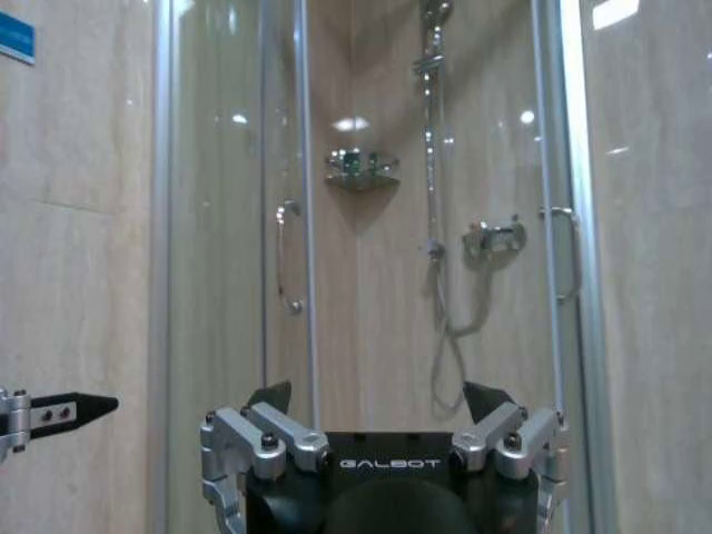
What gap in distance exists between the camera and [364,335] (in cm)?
146.9

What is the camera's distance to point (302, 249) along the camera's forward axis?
653mm

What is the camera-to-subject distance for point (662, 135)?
0.977 meters

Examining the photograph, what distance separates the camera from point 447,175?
4.321 feet

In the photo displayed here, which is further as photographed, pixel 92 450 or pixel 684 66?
pixel 684 66

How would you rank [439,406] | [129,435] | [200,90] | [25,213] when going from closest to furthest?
[25,213] → [129,435] → [200,90] → [439,406]

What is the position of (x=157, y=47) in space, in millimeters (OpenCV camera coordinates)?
(-496, -413, 888)

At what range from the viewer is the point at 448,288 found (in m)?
1.287

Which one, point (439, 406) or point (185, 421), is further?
point (439, 406)

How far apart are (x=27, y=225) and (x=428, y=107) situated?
1196 millimetres

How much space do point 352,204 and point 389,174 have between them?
19.1 centimetres

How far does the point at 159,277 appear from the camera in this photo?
2.847 feet

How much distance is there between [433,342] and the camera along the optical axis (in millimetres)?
1306

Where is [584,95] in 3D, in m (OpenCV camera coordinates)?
(0.668, -0.388, 1.060)

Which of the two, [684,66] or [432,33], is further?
[432,33]

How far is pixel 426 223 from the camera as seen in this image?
1352 mm

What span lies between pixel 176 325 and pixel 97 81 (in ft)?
1.449

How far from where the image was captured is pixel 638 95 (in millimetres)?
1011

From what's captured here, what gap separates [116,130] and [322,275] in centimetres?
70.0

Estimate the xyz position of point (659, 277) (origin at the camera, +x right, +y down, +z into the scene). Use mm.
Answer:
(810, 15, 963)

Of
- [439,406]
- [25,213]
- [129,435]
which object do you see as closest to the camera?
[25,213]

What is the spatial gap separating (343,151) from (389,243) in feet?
1.127

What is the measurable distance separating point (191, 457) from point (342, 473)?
852 millimetres
